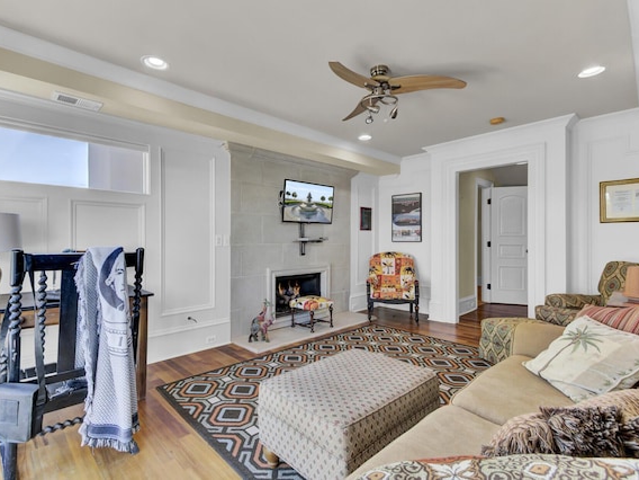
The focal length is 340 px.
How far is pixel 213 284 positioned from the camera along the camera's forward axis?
366 centimetres

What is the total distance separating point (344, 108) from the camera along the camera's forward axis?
330 cm

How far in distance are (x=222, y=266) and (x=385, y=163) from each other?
2.81 metres

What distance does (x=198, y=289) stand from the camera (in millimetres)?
3543

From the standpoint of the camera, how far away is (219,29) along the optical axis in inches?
82.0

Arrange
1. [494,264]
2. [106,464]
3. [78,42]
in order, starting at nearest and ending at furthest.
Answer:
[106,464], [78,42], [494,264]

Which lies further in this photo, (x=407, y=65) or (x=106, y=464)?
(x=407, y=65)

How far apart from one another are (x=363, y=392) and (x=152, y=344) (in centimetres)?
237

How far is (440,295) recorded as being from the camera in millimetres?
4774

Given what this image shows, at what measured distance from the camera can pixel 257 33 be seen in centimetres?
212

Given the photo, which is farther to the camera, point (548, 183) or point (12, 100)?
point (548, 183)

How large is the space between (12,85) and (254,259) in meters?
2.60

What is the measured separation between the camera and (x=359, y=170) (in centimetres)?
518

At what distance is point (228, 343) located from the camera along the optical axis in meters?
3.74

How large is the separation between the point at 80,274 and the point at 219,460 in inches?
47.2

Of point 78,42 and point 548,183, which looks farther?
point 548,183

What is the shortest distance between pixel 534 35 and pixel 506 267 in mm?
4753

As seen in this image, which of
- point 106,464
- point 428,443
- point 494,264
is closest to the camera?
point 428,443

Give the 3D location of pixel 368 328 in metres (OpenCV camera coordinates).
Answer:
(0.61, 1.12, 4.33)

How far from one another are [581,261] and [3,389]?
4854mm

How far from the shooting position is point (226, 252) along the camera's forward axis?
12.4 ft

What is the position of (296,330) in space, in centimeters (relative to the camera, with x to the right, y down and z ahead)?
(-29, 112, 421)

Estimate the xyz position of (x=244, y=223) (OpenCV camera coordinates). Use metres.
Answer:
(-0.88, -0.19, 3.99)
